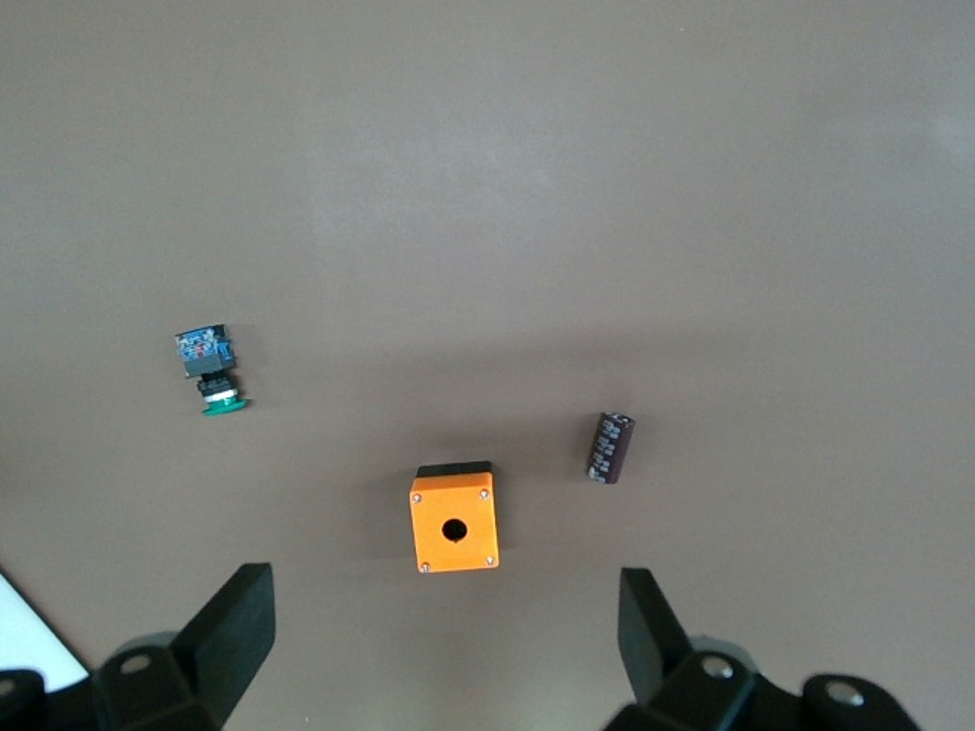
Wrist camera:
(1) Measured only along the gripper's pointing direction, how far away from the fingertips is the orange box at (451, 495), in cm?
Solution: 34.2
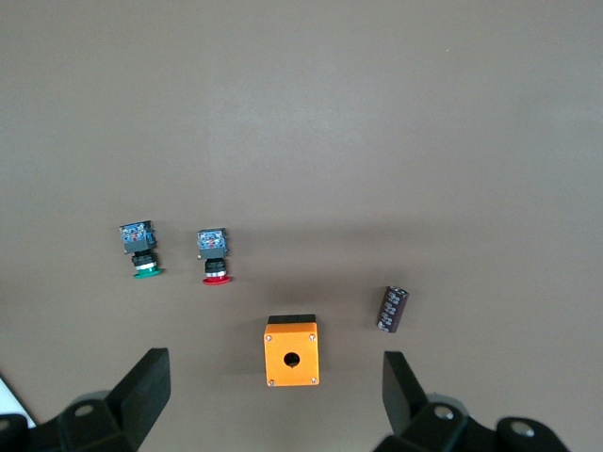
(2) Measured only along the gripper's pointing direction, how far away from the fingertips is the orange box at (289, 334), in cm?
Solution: 31.7
